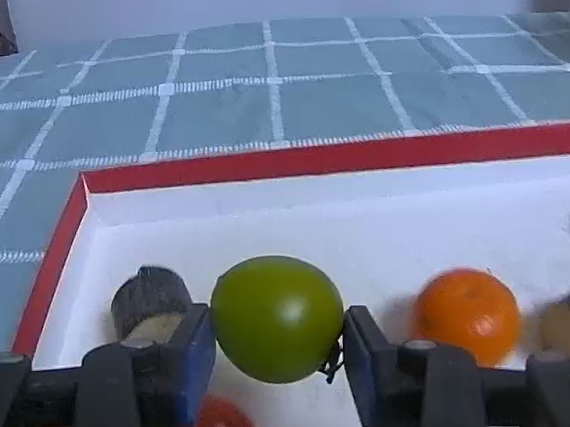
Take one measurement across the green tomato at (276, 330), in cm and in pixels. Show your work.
Actual size ≈ 3.2 cm
Edges: (276, 256), (276, 382)
Size in the image = 382 - 256 = 126 px
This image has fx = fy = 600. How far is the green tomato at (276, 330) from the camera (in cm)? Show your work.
Depth = focal length · actual size / size in the image = 600 · 3.2 / 126 = 15.2 cm
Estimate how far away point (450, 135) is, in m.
0.316
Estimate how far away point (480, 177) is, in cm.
32.2
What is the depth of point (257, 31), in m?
0.607
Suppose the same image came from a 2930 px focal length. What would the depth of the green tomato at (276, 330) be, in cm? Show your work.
Depth = focal length · actual size / size in the image = 2930 · 3.2 / 126 = 74.4 cm
